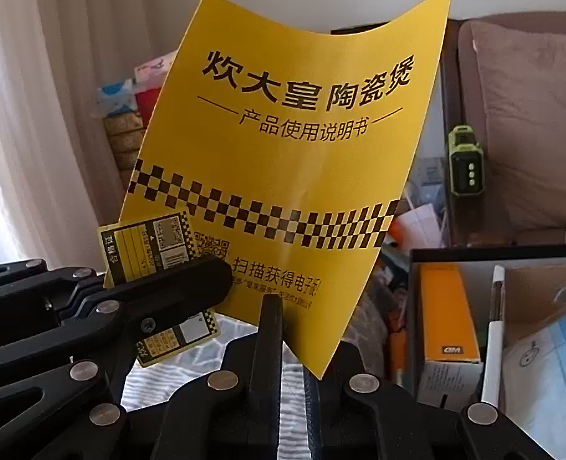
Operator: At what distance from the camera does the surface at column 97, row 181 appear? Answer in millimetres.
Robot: 891 mm.
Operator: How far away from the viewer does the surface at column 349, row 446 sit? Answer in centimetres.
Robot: 7.0 cm.
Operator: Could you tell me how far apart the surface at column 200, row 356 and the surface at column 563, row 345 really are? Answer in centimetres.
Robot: 32.7 cm.
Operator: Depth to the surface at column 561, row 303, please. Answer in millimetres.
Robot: 266 mm.
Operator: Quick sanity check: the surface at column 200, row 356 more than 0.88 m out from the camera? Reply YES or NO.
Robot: NO.
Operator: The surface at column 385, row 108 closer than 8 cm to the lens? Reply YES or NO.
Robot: NO.
